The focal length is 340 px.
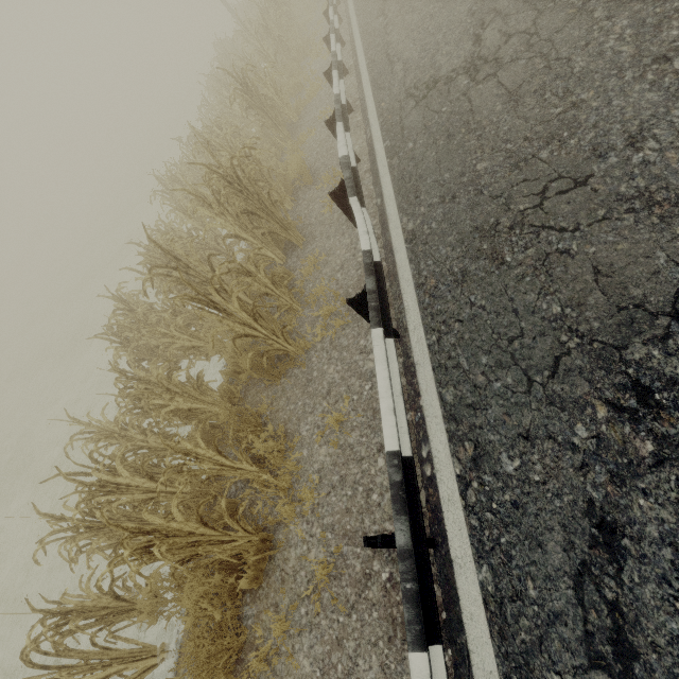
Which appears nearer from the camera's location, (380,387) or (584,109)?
(380,387)

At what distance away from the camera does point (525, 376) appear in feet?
8.90

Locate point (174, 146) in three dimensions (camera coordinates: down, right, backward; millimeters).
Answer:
(-13036, -11169, -22984)

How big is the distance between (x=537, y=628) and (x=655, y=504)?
102 centimetres

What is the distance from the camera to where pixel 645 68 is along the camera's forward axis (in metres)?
3.22

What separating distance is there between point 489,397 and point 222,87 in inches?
556

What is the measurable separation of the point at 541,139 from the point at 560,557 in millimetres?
3876

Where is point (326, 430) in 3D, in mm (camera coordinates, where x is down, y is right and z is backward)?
(1044, -153, -3908)

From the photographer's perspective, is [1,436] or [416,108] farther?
[1,436]

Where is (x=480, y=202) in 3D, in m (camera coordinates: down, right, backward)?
(-1.53, 1.57, -3.78)

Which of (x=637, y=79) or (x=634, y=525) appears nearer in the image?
(x=634, y=525)

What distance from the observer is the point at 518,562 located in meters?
2.26

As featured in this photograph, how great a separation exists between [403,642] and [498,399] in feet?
6.53

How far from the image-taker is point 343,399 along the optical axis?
3994 mm

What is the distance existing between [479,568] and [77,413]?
13127mm

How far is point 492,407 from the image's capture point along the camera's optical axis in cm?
278

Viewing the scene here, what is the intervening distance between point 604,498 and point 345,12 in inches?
569

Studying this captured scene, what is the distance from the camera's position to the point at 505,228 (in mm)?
3424

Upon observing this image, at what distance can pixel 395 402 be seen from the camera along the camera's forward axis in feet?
8.67

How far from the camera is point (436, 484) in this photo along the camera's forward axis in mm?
2822

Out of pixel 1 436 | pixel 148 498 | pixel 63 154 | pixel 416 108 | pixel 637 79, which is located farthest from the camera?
pixel 63 154

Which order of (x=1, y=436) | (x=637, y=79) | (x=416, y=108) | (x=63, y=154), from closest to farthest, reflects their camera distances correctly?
(x=637, y=79)
(x=416, y=108)
(x=1, y=436)
(x=63, y=154)
